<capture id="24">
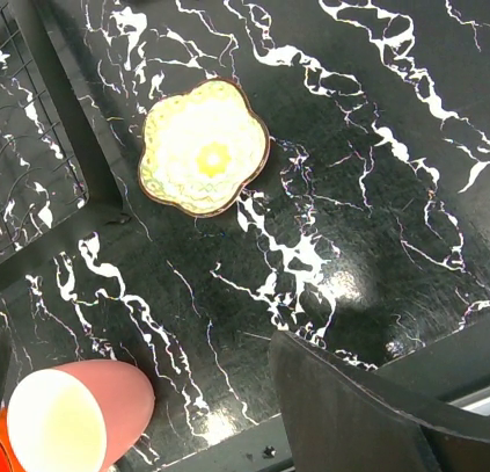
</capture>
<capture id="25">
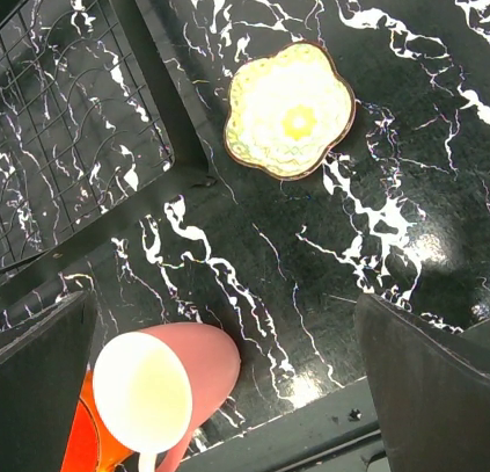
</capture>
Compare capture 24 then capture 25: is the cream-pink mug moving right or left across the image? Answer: right
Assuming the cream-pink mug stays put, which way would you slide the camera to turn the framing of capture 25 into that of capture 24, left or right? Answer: right
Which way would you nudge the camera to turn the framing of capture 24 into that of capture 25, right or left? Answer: left
